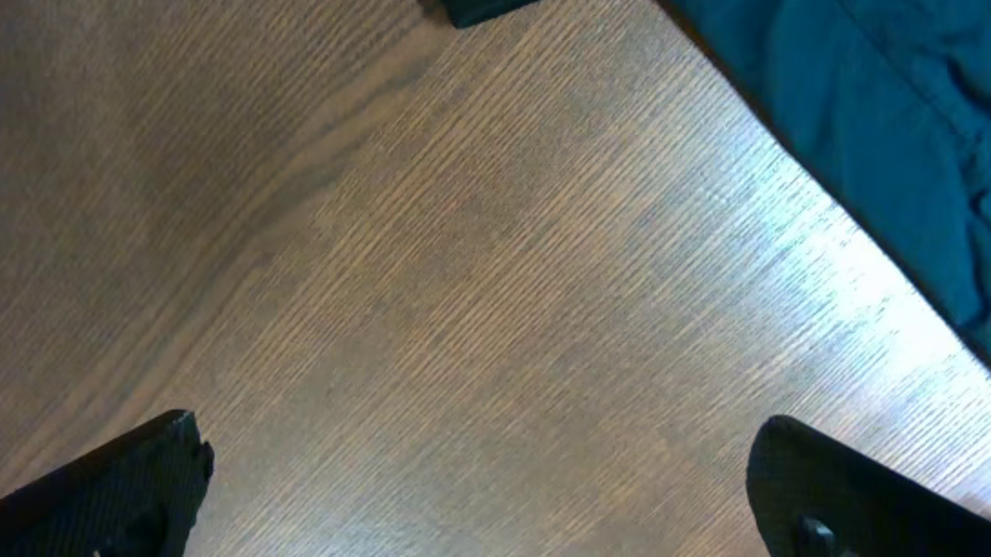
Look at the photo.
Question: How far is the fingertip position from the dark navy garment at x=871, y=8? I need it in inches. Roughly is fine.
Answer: About 9 inches.

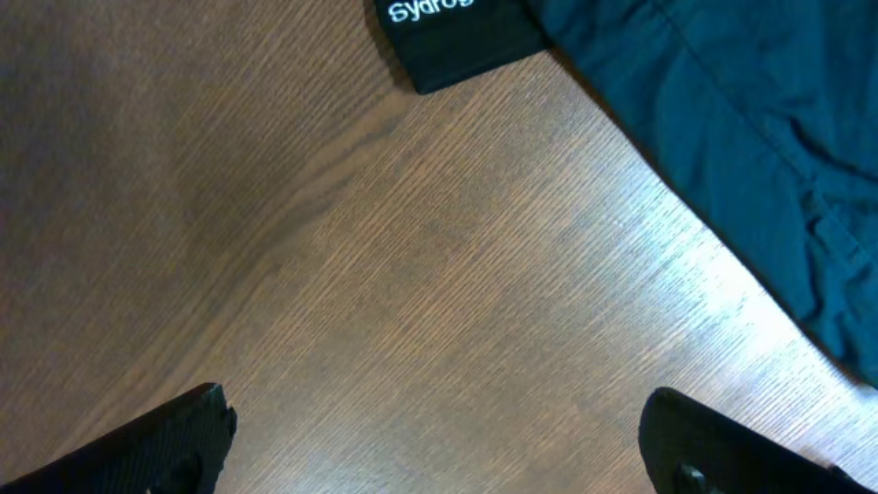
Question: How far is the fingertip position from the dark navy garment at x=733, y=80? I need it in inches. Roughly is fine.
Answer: About 9 inches.

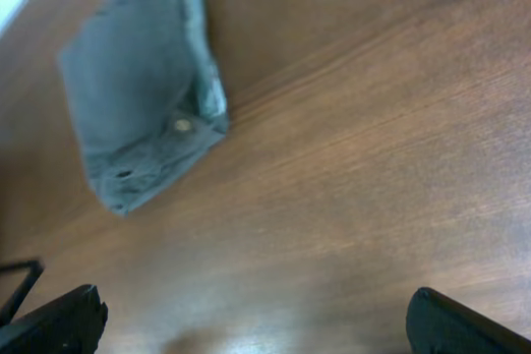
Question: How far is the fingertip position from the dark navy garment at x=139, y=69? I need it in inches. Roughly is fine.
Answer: About 16 inches.

